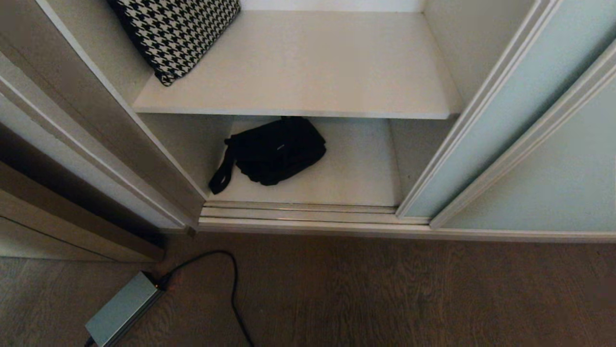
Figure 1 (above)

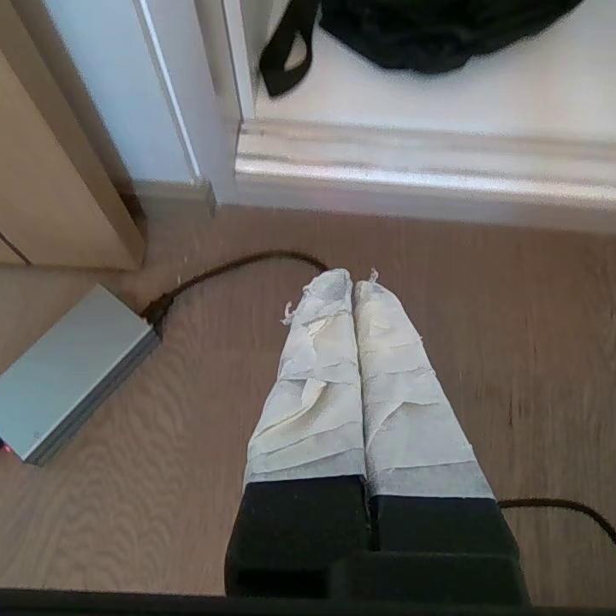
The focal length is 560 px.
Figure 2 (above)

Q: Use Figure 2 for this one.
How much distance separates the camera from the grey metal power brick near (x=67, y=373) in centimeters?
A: approx. 66.6 centimetres
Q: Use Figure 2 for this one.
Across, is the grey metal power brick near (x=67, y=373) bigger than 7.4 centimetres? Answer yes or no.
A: yes
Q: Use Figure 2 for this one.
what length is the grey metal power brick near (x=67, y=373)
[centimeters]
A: approx. 21.1 centimetres
